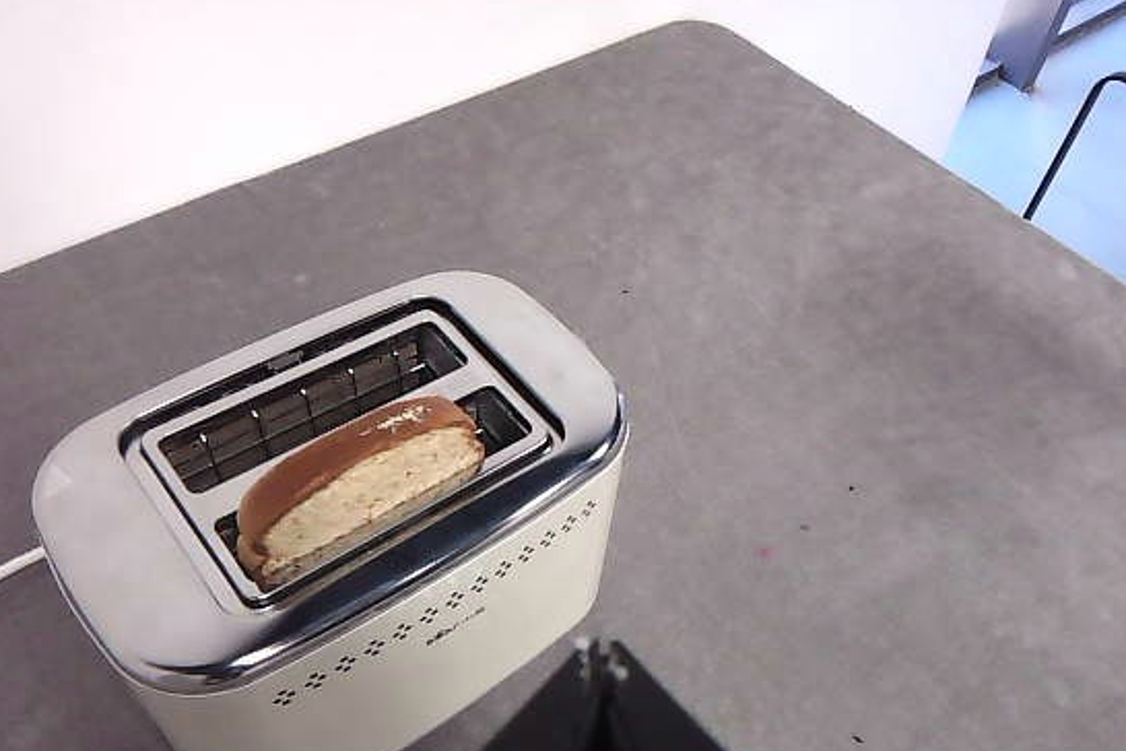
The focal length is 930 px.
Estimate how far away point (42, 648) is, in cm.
55.2
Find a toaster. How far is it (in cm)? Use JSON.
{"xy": [281, 690], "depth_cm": 38.2}
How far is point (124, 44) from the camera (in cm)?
65.4
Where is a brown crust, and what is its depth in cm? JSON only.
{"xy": [312, 467], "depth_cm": 35.6}
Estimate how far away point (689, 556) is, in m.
0.630
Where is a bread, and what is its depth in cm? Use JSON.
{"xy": [368, 473], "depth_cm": 36.3}
